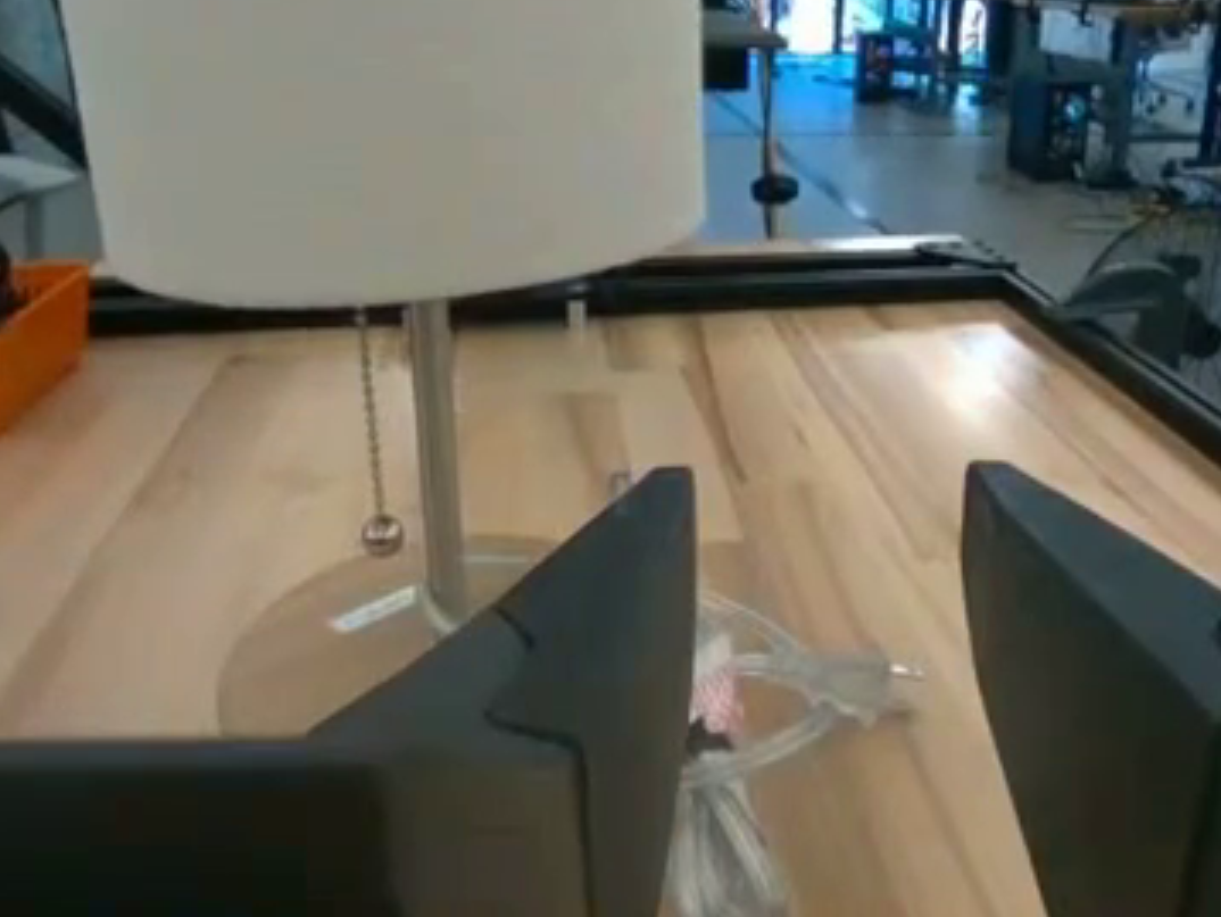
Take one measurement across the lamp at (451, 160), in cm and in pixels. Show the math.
Actual size ≈ 13.7 cm
Edges: (92, 168), (699, 155)
Size in the image = √((699 - 92)² + (168 - 155)²) = 607 px
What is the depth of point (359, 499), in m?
0.510
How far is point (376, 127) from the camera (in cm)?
22.4
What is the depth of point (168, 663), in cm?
39.3
